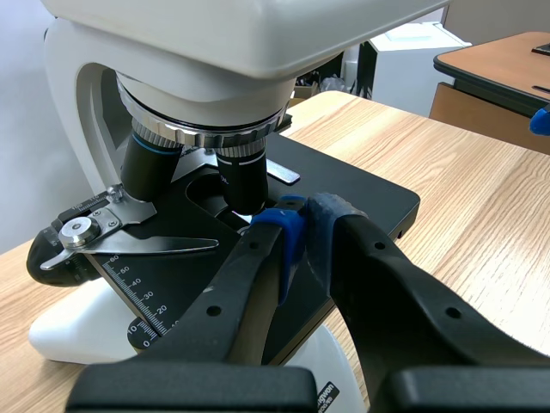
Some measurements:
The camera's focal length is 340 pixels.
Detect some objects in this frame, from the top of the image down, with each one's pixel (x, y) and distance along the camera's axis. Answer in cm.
1. clear plastic bag: [330, 83]; 242.4 cm
2. brown desk: [496, 91]; 74.6 cm
3. white microscope: [172, 112]; 11.4 cm
4. brown desk: [482, 225]; 41.4 cm

